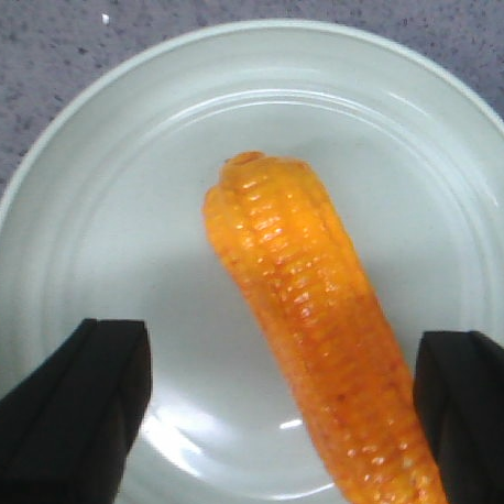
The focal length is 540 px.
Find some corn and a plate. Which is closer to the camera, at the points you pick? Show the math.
Corn: at (276, 233), depth ≈ 16.5 cm
Plate: at (445, 206), depth ≈ 21.4 cm
Comparison: 16.5 < 21.4
Closer: corn
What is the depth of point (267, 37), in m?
0.200
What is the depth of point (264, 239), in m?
0.165
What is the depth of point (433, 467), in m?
0.153
